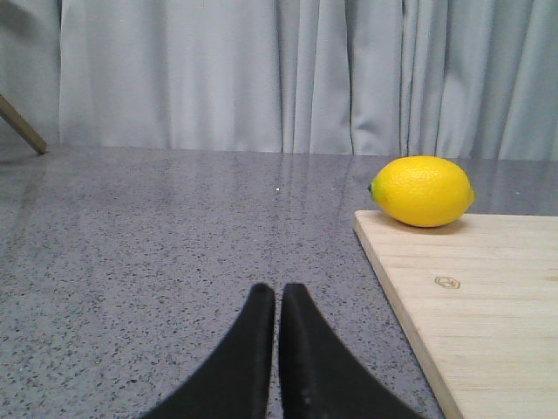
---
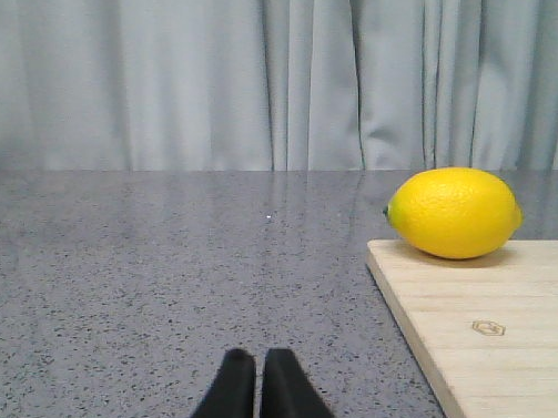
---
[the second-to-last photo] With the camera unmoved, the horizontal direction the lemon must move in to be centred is left.
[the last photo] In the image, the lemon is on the right.
